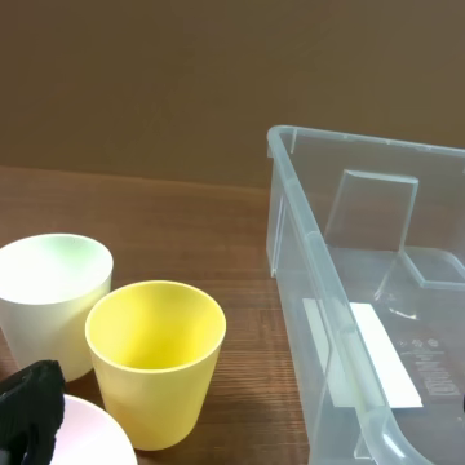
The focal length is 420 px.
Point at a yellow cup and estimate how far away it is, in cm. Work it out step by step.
Pixel: (155, 323)
Endpoints: (144, 282), (184, 437)
Span in the image = sqrt((184 - 144)^2 + (437 - 282)^2) = 160 px
Physical span: about 9.4 cm
Distance from the camera = focal length * physical span / span in the image = 420 * 9.4 / 160 = 24.7 cm
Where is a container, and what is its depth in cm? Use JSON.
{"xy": [434, 252], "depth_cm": 52.7}
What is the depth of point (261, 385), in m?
0.313
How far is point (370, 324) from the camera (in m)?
0.384
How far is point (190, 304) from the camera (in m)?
0.267
